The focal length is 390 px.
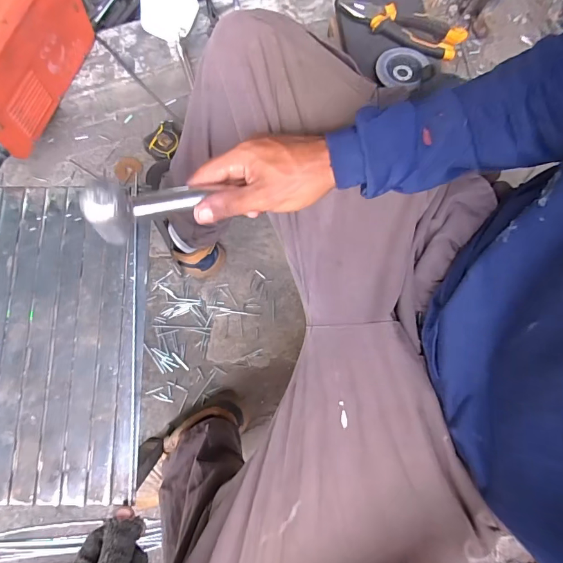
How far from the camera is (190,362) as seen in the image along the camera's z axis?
78.8cm

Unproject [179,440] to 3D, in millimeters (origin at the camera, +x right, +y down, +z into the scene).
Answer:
(-177, 270, 639)

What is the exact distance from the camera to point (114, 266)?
1.367 feet

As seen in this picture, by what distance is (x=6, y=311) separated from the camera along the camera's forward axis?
39.0 cm

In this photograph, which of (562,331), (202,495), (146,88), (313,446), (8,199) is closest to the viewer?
(562,331)

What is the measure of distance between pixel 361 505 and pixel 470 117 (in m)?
0.330

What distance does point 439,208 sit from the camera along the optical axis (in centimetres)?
41.6

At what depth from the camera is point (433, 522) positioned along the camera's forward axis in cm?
35.3

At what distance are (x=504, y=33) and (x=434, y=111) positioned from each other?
3.098ft

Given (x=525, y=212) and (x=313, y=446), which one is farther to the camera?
(x=313, y=446)

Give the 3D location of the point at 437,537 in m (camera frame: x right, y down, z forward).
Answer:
(0.130, 0.219, 0.354)

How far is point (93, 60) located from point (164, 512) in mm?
887

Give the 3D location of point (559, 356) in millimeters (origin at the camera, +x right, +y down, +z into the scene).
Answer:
(163, 45, 257)

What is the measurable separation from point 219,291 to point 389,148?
1.850 ft

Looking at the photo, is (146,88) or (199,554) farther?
(146,88)

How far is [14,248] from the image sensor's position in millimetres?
407

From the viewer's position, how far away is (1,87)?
59.4 cm

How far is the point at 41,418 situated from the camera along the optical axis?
374 millimetres

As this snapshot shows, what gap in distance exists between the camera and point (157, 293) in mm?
803

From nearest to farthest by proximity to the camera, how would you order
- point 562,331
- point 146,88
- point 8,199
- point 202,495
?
point 562,331 < point 8,199 < point 202,495 < point 146,88

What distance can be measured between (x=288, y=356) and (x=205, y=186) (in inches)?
20.64

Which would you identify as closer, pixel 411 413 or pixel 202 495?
pixel 411 413

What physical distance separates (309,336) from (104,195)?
239 millimetres
